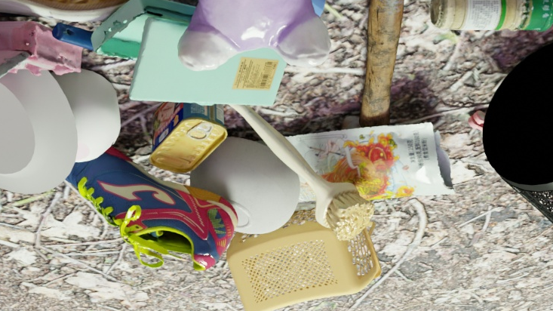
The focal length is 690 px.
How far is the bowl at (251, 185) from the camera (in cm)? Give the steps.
Edge pixels: (214, 149), (286, 222)
True span ≈ 12.0 cm
Span in pixels = √((286 − 214)² + (222 − 149)²) = 103 px
Distance = focal length × true span ÷ span in pixels = 690 × 12.0 ÷ 103 = 80.4 cm
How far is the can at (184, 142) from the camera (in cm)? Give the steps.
Edge pixels: (152, 136), (227, 136)
True span ≈ 7.9 cm
Span in pixels = 227 − 152 = 75 px
Distance = focal length × true span ÷ span in pixels = 690 × 7.9 ÷ 75 = 72.7 cm
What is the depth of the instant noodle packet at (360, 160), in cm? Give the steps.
Edge pixels: (287, 137), (453, 192)
True span ≈ 20.9 cm
Span in pixels = √((453 − 287)² + (192 − 137)²) = 175 px
Distance = focal length × true span ÷ span in pixels = 690 × 20.9 ÷ 175 = 82.4 cm
